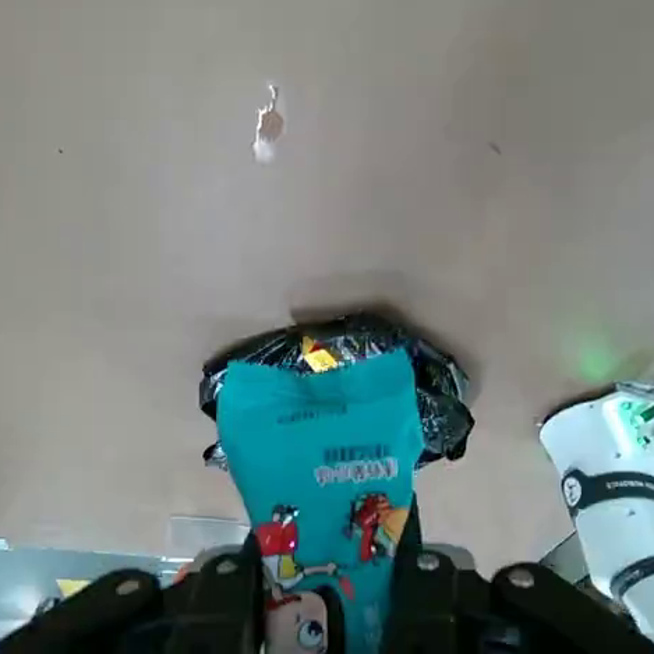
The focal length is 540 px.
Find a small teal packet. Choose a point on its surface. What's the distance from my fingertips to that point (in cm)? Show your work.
Where the fingertips would meet: pixel (344, 512), depth ≈ 15.6 cm
Small teal packet: pixel (324, 446), depth ≈ 12.2 cm
Forward = object depth - fingertip depth = 12.2 - 15.6 = -3.4 cm
Right of the fingertips ≈ -0.3 cm
Down from the fingertips ≈ -2.7 cm
Total distance = sqrt(forward^2 + right^2 + down^2) = sqrt((-3.4)^2 + (-0.3)^2 + (-2.7)^2) = 4.4 cm
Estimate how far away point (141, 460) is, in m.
0.863
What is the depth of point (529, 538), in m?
1.108
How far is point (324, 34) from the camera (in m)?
0.423
